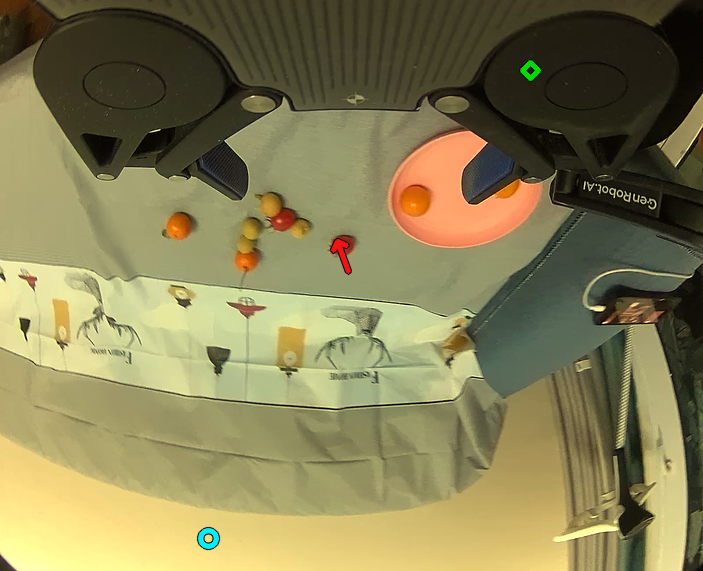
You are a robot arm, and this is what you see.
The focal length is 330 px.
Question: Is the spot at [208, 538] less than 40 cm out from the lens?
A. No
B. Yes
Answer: A. No

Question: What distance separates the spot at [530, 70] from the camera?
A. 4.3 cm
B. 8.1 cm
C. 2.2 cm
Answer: A. 4.3 cm

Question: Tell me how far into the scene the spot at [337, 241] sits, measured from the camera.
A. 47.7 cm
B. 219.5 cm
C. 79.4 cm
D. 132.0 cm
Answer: A. 47.7 cm

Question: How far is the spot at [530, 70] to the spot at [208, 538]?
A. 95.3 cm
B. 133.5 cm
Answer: A. 95.3 cm

